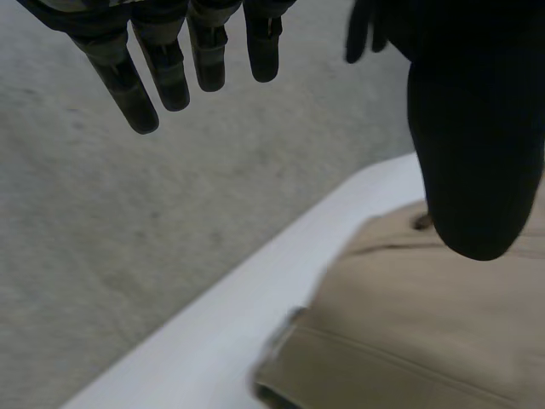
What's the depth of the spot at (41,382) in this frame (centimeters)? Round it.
Roughly 47 cm.
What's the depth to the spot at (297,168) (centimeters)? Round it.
Depth: 77 cm.
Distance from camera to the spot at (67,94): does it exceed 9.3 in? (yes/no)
yes
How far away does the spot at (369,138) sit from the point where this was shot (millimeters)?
Approximately 912 mm.
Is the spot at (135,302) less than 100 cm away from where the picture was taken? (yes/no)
yes
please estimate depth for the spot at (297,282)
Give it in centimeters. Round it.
It's 43 cm away.
